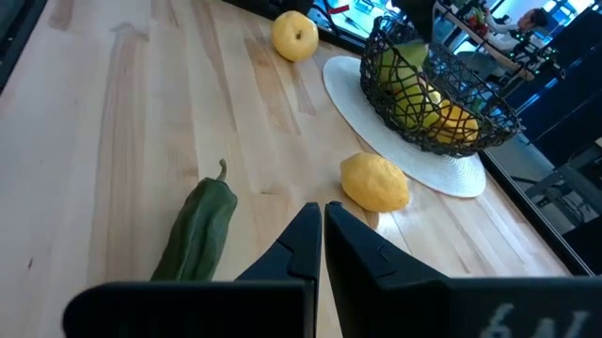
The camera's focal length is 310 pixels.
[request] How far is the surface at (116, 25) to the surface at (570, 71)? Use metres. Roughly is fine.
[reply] Approximately 4.45 m.
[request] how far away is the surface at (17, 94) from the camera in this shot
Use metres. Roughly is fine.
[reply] Approximately 0.22 m.
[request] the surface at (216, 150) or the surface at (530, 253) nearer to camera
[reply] The surface at (216, 150).
